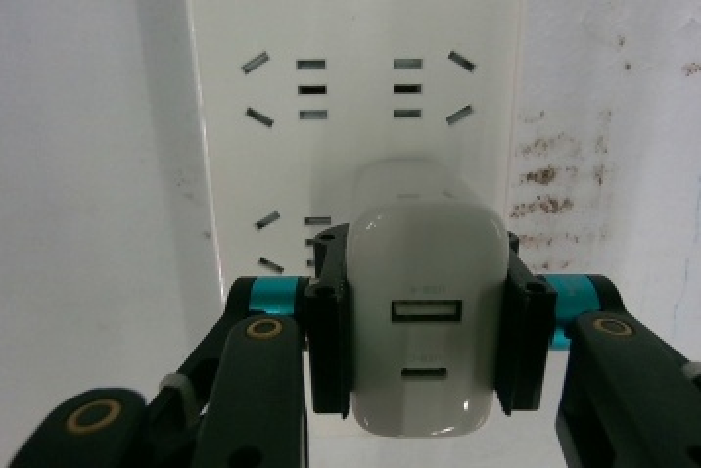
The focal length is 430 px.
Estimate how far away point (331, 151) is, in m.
0.119
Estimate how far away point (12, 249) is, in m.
0.152
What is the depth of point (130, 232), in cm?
15.2
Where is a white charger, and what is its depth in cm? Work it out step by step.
Position in the image: (427, 255)
Edges: (353, 297), (502, 297)
Size in the image = 502 - 353 = 149 px
Real size ≈ 2.9 cm
Depth = focal length × real size / size in the image = 430 × 2.9 / 149 = 8.4 cm
